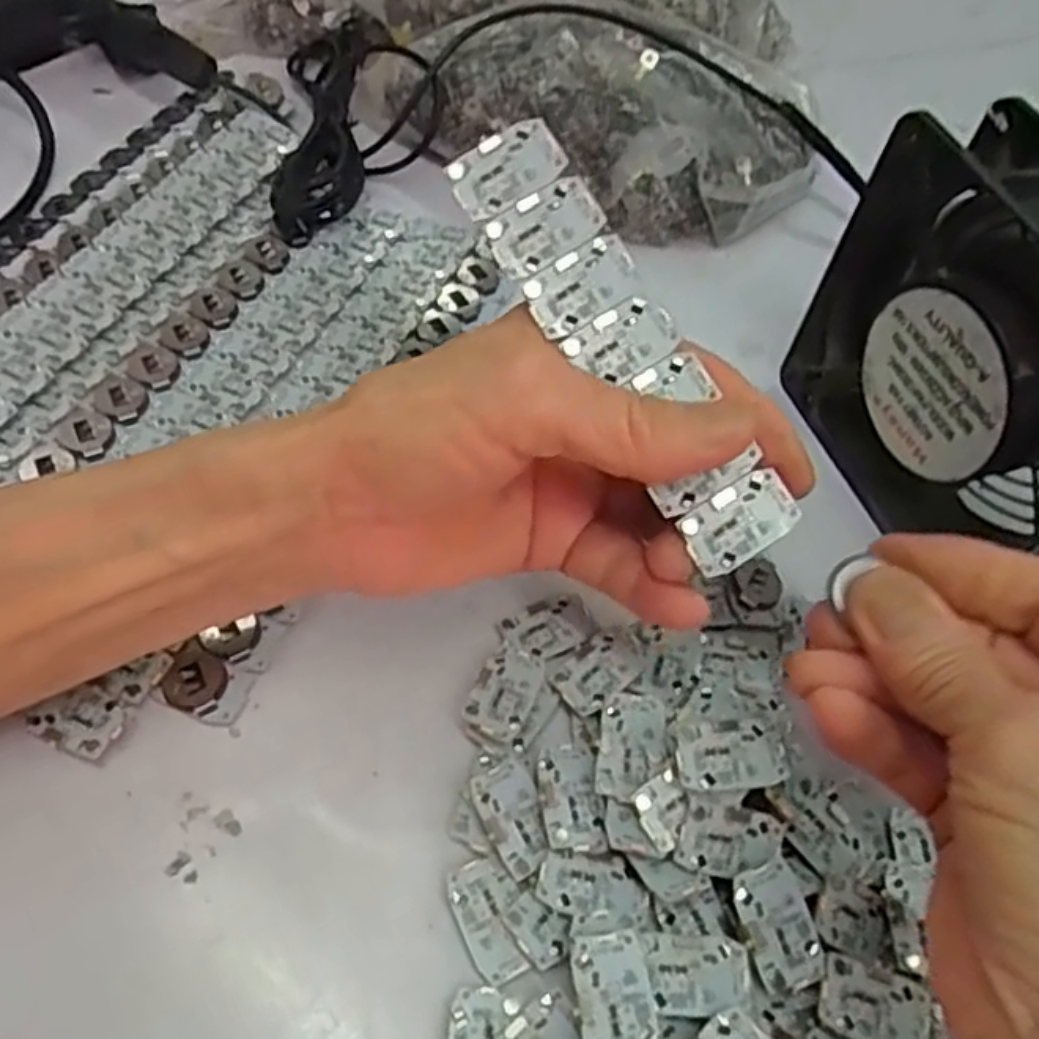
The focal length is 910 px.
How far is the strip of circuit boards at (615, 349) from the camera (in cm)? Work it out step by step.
Endpoints: (483, 139), (759, 553)
Actual size: about 12.6 cm
Apparent size = sqrt((759 - 483)^2 + (553 - 139)^2) = 498 px
Depth = focal length * actual size / apparent size = 910 * 12.6 / 498 = 23.0 cm
